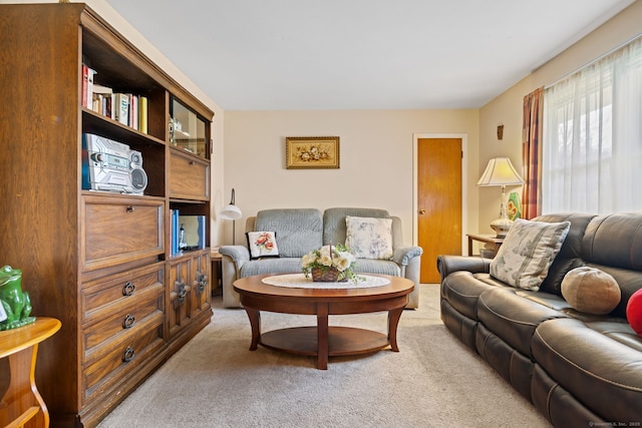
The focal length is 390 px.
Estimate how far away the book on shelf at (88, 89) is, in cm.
176.5
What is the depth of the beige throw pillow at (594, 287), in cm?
188.1
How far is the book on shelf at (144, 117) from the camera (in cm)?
237.1
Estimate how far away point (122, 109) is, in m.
2.135
